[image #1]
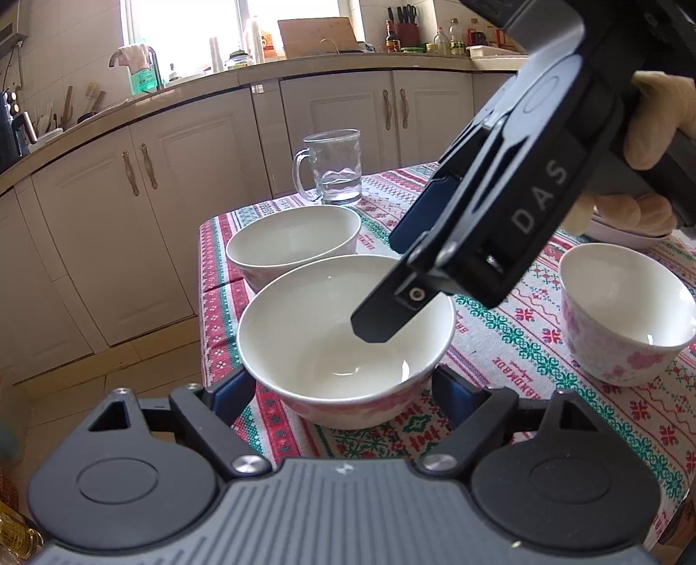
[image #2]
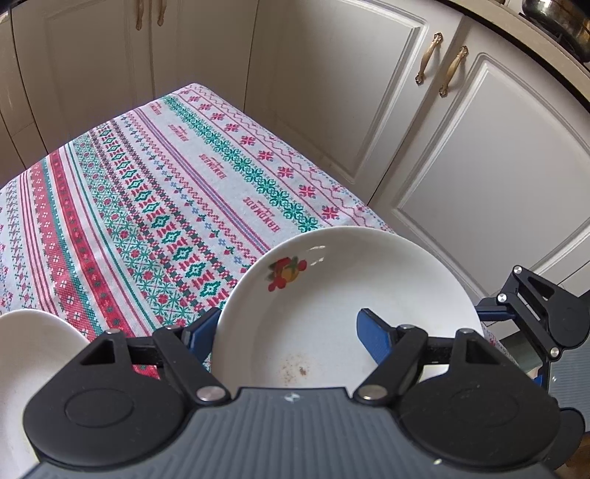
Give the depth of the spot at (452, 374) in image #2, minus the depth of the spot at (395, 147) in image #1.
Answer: -987 millimeters
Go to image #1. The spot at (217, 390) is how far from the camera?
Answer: ~108 millimeters
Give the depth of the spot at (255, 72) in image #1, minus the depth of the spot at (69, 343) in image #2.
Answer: 594 millimeters
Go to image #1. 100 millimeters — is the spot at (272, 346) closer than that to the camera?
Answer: no
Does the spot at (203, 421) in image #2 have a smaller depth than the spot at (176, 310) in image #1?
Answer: yes
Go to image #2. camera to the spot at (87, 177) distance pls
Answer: ~209 millimeters
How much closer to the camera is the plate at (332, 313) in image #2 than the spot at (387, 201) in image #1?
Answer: 270 millimeters
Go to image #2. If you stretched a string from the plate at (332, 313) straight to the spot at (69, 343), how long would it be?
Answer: ~176 millimeters
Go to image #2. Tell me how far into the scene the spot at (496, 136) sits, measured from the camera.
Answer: ~445 millimeters
